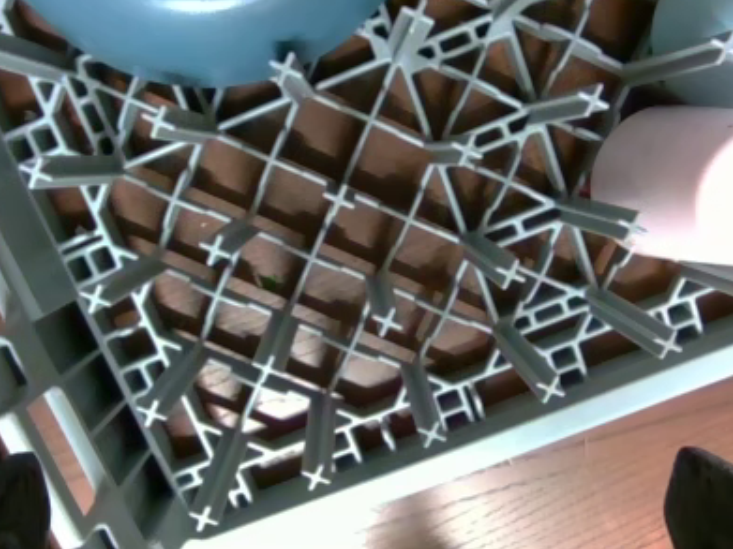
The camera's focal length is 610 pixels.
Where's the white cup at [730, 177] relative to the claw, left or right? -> Right, I think.
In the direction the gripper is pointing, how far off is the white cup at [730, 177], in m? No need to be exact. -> 0.15 metres or so.
